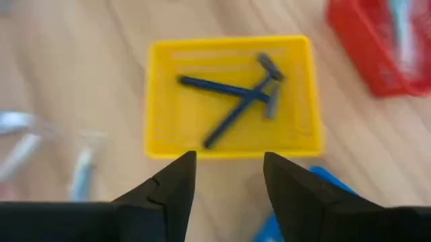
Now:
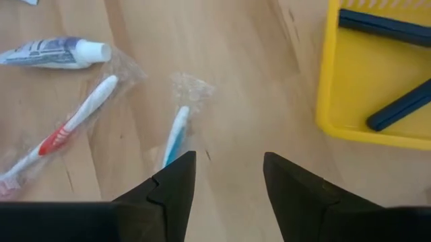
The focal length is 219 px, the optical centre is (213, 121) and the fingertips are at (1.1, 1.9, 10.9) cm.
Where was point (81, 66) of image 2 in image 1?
[5, 132]
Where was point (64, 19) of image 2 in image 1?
out of view
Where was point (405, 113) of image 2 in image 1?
[223, 134]
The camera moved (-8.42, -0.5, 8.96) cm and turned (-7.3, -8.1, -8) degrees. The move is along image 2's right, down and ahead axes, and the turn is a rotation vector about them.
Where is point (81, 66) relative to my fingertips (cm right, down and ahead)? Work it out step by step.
In image 1: (5, 132)
Lens distortion: small
Without the rotation = (5, 132) rotated by (7.3, 8.1, 8) degrees = (58, 80)
Parallax in x = 58 - 81 = -23 px
Pixels from centre = 58 - 213 = -155 px
Depth = (focal length * move right - pixels from centre * move ahead) / parallax = (219 * (-8.42) - (-155) * 8.96) / (-23) = (-1843.98 - (-1388.8)) / (-23) = -455.18 / (-23) = 19.8 cm
Right of the camera ≈ -12.1 cm
Down from the camera ≈ -5.2 cm
From the fingertips = (right, down, depth) - fingertips = (-12.1, -5.2, 19.8) - (1.1, 1.9, 10.9) = (-13.2, -7.1, 8.9) cm
Between the fingers? no
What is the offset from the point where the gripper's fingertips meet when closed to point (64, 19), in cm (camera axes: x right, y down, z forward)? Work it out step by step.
In image 1: out of view, so can't triangulate
Depth by eye ≈ 20.8 cm
Right of the camera ≈ -14.4 cm
Down from the camera ≈ -9.9 cm
From the fingertips = (right, down, depth) - fingertips = (-14.4, -9.9, 20.8) - (1.1, 1.9, 10.9) = (-15.5, -11.8, 9.9) cm
Between the fingers? no
